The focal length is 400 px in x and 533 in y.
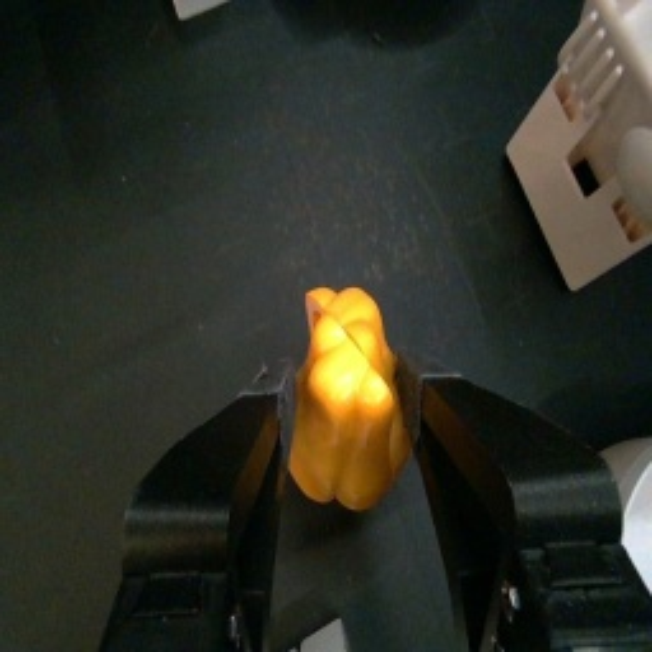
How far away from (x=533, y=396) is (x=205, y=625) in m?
0.18

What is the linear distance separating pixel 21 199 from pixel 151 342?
0.09 metres

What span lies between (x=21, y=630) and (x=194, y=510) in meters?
0.16

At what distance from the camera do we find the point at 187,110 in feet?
0.72

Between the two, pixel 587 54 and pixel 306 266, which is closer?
pixel 587 54

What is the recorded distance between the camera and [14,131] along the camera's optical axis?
0.700 feet

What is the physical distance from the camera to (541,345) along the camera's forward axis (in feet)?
0.66

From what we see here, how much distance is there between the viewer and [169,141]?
21.6cm

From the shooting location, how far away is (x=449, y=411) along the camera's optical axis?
98 millimetres

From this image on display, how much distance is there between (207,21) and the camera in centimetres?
23.3

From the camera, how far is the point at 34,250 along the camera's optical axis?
0.20 metres

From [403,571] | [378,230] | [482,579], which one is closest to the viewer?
[482,579]

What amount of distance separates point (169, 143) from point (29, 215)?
7.6 centimetres

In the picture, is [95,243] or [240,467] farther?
[95,243]

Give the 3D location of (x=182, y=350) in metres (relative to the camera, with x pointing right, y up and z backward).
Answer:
(-0.071, -0.010, -0.193)

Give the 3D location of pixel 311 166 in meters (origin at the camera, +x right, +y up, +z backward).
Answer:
(-0.009, 0.064, -0.217)

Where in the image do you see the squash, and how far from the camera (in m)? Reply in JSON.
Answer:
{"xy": [342, 383], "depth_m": 0.120}

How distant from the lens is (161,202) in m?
0.21
